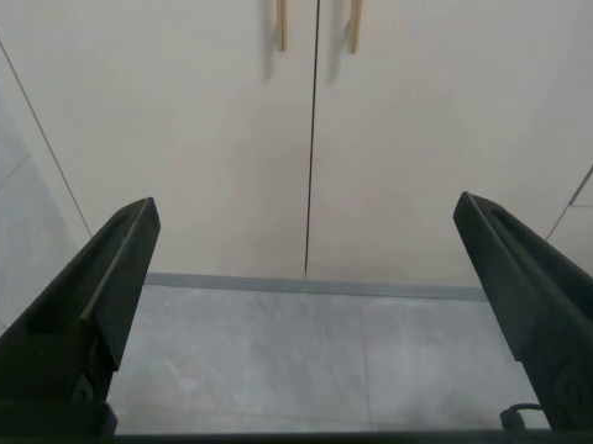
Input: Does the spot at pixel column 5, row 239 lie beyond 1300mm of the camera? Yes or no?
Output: no
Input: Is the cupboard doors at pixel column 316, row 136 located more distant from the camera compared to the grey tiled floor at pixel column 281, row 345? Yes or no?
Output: no
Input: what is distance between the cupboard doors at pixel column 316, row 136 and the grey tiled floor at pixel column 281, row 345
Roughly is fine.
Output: Just about 437mm.
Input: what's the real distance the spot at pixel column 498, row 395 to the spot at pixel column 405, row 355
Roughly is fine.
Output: roughly 172mm
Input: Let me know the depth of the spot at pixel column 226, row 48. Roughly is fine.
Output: Estimated at 480mm.
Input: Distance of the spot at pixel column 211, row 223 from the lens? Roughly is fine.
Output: Somewhere near 681mm.
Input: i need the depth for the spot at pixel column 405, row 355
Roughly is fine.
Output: About 790mm.
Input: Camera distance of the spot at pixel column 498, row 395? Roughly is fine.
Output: About 739mm.
